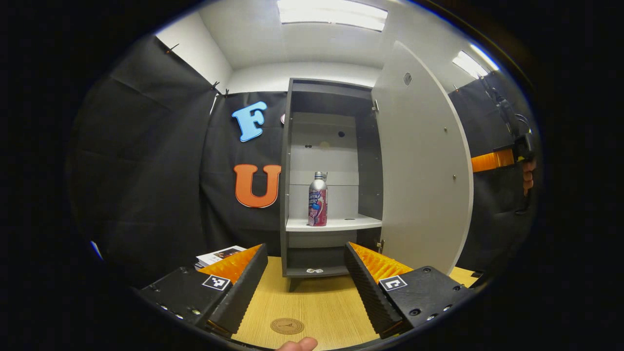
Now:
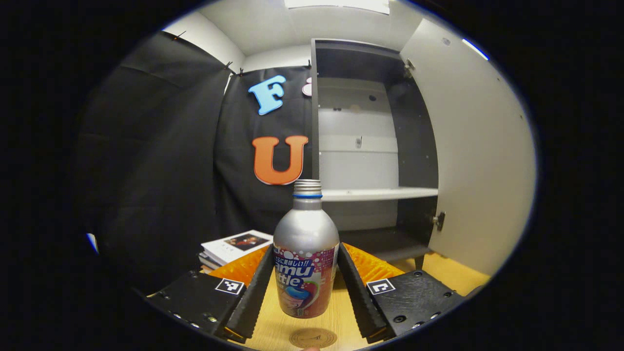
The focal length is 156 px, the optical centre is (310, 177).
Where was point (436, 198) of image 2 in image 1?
[379, 229]
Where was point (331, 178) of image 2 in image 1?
[297, 209]
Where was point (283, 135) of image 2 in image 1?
[261, 163]
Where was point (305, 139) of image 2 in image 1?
[280, 168]
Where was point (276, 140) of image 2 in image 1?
[255, 168]
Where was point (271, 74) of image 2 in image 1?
[254, 100]
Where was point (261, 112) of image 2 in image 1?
[242, 139]
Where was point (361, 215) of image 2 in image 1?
[324, 236]
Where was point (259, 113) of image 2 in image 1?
[241, 140]
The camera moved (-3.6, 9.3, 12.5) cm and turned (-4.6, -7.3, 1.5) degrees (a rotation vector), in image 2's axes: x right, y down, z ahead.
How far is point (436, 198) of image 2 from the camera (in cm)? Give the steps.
In image 1: (379, 229)
Lens distortion: too large to triangulate
Depth ≈ 32.5 cm
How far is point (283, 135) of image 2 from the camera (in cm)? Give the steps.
In image 1: (261, 163)
Lens distortion: too large to triangulate
Depth ≈ 79.9 cm
